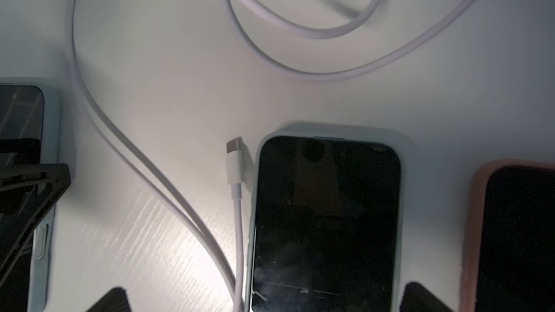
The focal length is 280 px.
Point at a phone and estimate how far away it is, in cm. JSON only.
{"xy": [322, 288], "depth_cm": 14.6}
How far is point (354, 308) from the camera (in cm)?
14.2
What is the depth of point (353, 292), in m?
0.143
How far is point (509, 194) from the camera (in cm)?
12.9
